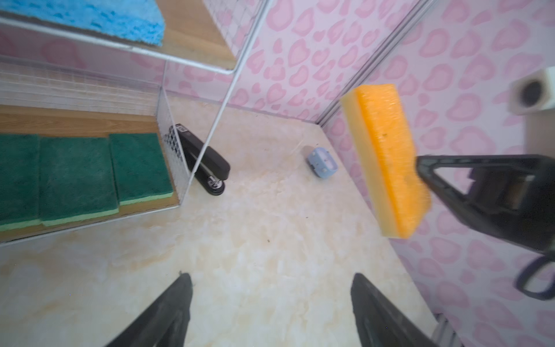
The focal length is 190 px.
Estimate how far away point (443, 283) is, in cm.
57.7
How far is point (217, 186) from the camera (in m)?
0.386
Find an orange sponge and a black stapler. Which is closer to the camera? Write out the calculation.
Orange sponge: pixel (373, 109), depth ≈ 15.3 cm
Black stapler: pixel (212, 172), depth ≈ 39.1 cm
Comparison: 15.3 < 39.1
Answer: orange sponge
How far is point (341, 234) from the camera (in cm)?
52.3
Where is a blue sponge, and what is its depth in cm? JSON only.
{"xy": [130, 19], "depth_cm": 11.0}
